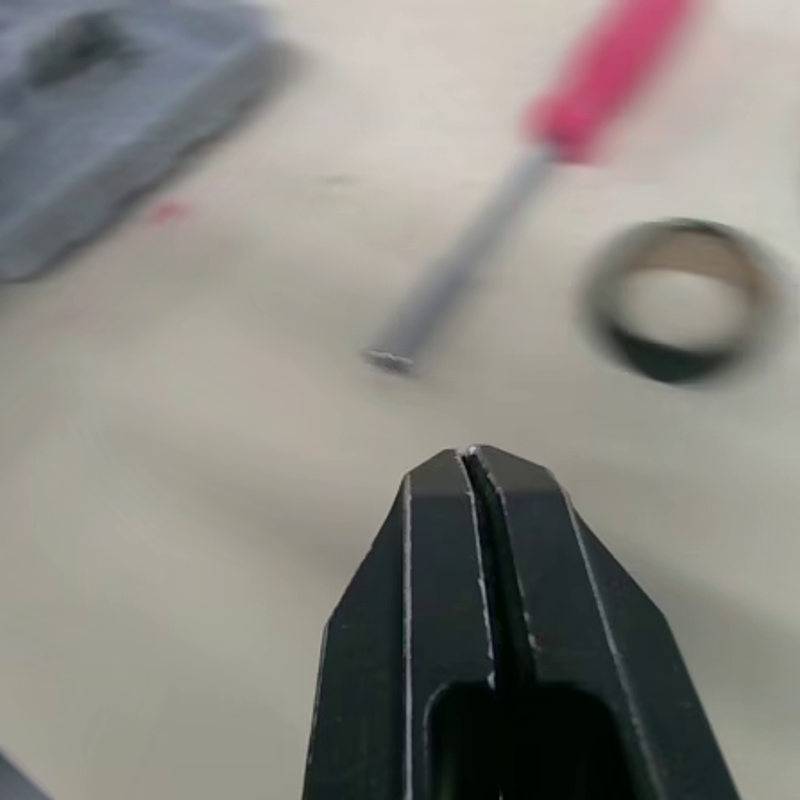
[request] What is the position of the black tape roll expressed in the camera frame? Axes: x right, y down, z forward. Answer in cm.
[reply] [8.3, -5.0, 18.9]
